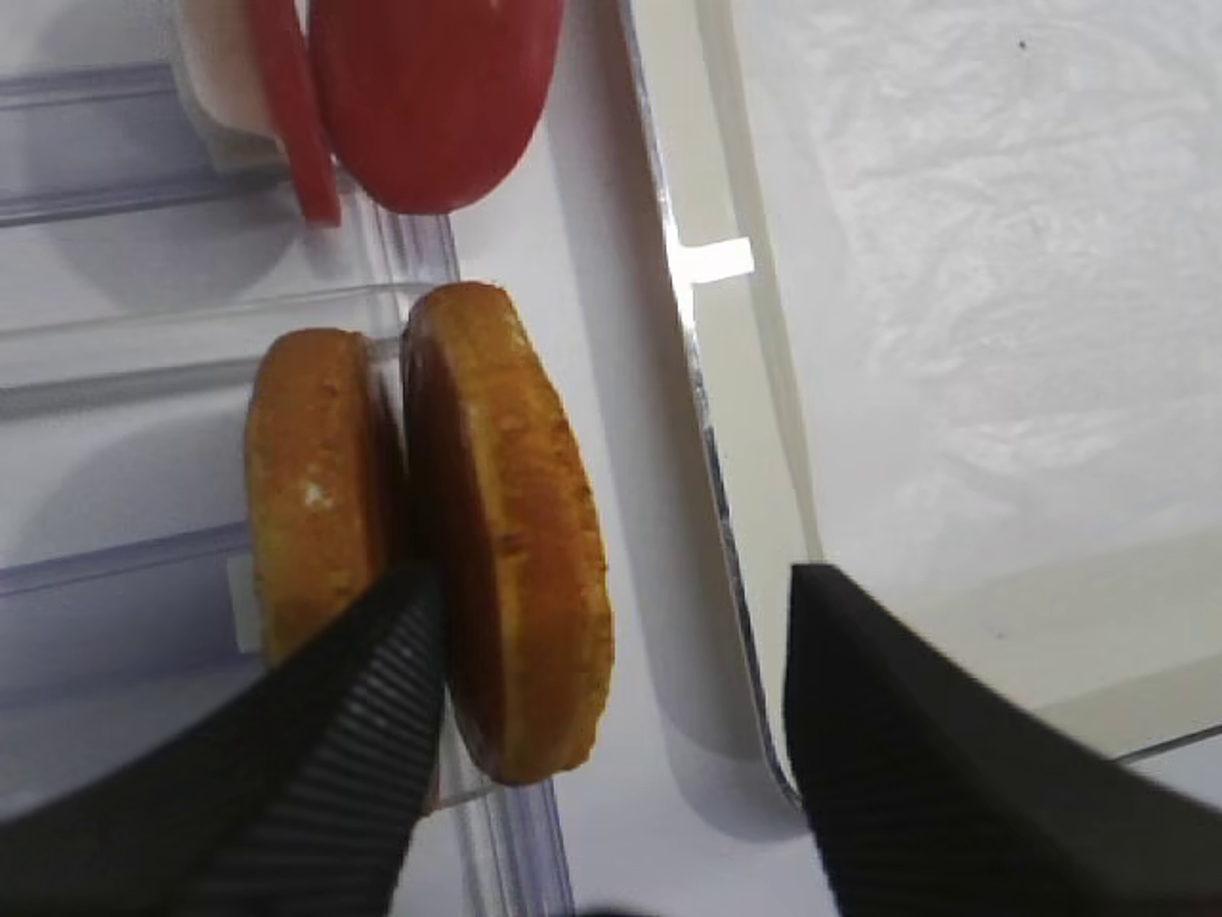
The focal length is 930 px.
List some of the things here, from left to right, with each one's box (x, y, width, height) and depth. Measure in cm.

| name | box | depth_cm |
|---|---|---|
| white tray | [0, 0, 573, 915] | 23.5 |
| red plastic object | [246, 0, 96, 225] | 16.8 |
| red plastic object | [309, 0, 254, 214] | 20.1 |
| white tray | [622, 0, 600, 793] | 28.2 |

